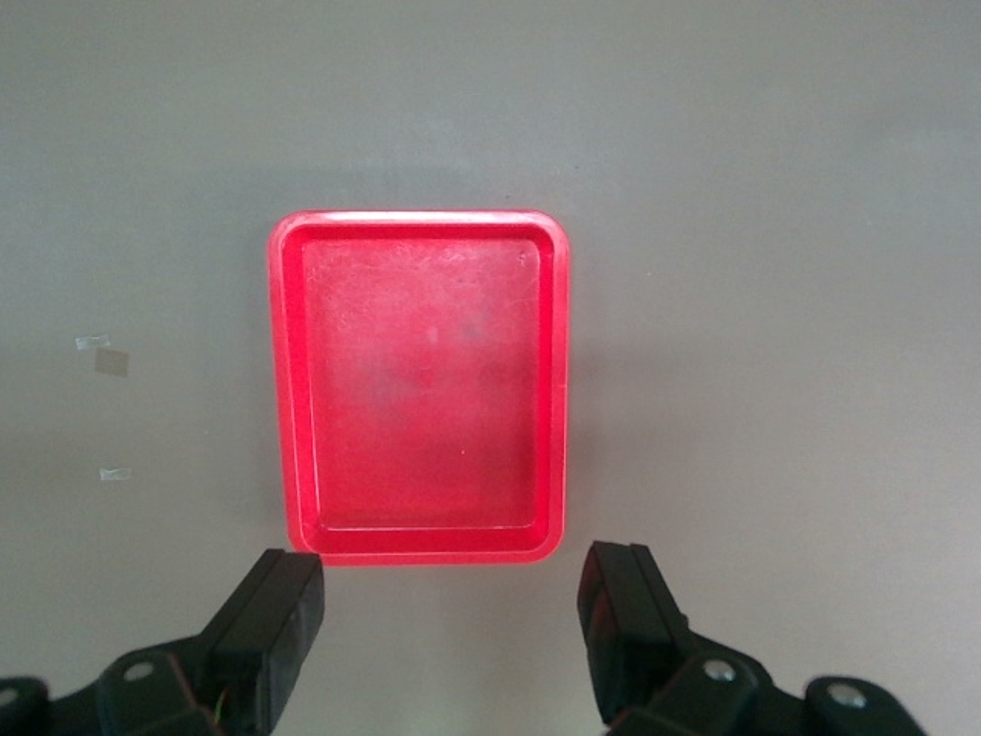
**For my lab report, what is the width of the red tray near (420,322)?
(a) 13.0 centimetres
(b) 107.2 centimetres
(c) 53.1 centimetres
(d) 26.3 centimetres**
d

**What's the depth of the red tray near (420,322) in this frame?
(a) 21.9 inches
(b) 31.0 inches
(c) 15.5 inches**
a

